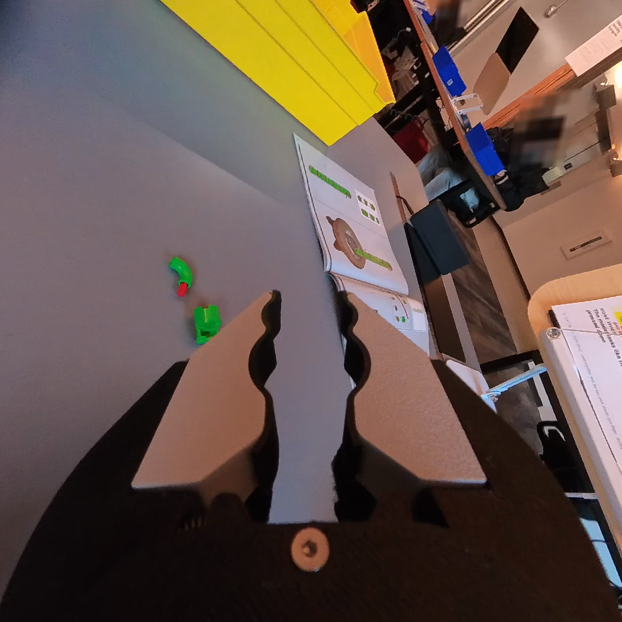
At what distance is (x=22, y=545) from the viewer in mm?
120

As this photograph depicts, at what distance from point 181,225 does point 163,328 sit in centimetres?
8.1

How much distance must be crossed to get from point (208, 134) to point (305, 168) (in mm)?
133

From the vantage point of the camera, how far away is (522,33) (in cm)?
190.7

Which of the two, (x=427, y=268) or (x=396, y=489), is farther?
(x=427, y=268)

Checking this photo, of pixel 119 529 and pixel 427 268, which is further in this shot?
pixel 427 268

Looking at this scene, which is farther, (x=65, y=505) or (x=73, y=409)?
(x=73, y=409)

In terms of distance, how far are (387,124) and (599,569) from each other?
3.621 m

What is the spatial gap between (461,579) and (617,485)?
0.384 m

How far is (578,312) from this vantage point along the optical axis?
1.240 feet

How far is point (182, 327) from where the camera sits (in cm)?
20.2

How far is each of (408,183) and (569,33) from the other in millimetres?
6641

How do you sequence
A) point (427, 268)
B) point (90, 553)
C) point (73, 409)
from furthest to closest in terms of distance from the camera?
point (427, 268), point (73, 409), point (90, 553)

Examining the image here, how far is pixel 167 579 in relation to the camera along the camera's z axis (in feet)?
0.151

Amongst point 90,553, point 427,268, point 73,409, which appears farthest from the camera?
point 427,268

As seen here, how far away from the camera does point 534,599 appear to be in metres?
0.043

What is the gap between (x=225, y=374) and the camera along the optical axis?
0.089 meters

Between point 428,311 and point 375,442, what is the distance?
48.4 cm

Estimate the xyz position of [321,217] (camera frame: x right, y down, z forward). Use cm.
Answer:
(1.3, -10.5, 37.5)

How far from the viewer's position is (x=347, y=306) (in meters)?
0.121

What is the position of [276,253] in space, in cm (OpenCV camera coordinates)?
(-3.0, -5.1, 29.5)

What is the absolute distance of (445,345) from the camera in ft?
1.660

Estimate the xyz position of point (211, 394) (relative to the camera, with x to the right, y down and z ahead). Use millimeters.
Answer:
(-25, 21, 83)
